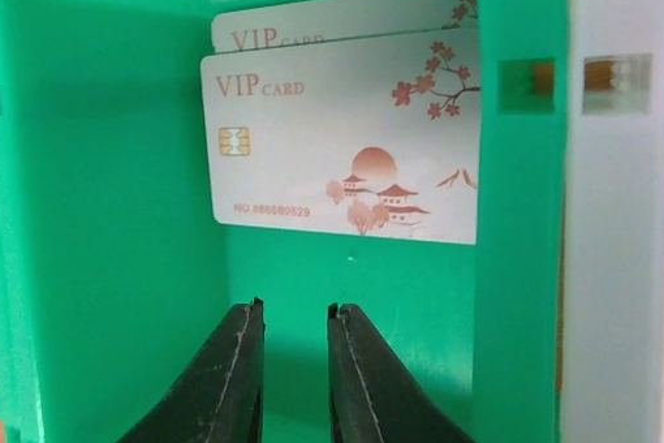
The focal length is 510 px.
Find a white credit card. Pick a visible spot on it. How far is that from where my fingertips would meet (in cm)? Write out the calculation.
Where the fingertips would meet: at (295, 330), depth ≈ 9.5 cm
White credit card: at (349, 138), depth ≈ 14.3 cm
Forward = object depth - fingertip depth = 14.3 - 9.5 = 4.8 cm
Right of the fingertips ≈ 1.5 cm
Down from the fingertips ≈ -3.7 cm
Straight-line distance = sqrt(forward^2 + right^2 + down^2) = sqrt(4.8^2 + 1.5^2 + (-3.7)^2) = 6.2 cm
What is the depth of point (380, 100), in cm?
13.7
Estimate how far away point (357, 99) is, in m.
0.140
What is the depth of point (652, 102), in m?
0.056
